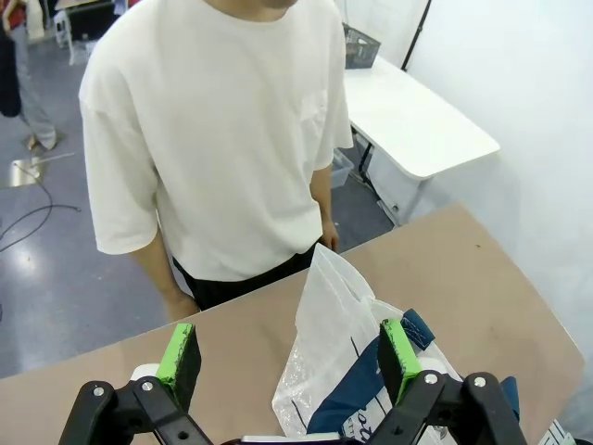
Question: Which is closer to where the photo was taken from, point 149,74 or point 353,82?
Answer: point 149,74

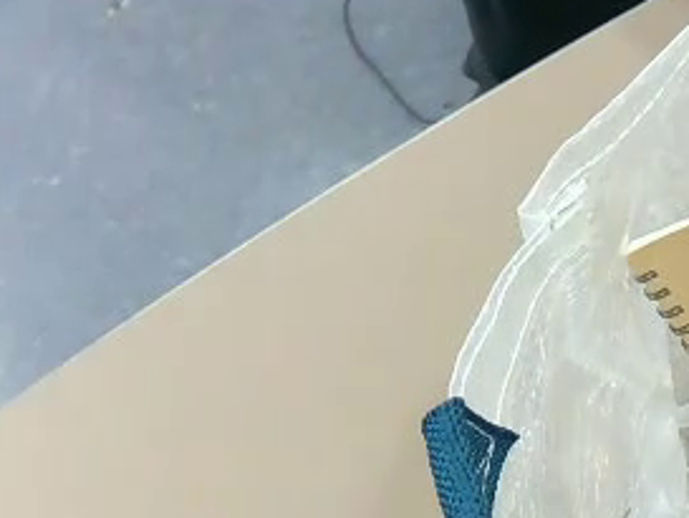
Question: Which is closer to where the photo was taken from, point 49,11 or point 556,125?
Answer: point 556,125

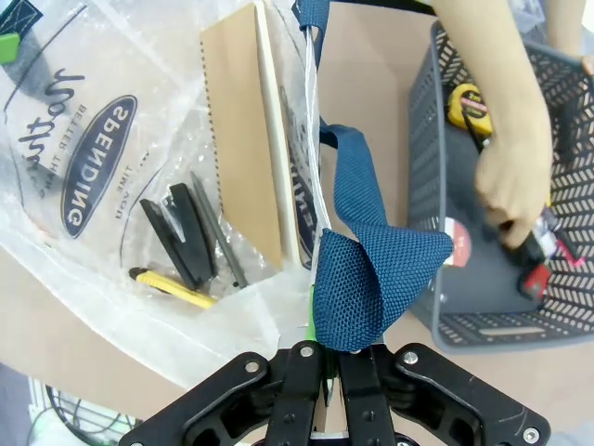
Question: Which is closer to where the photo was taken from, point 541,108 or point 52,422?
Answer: point 541,108

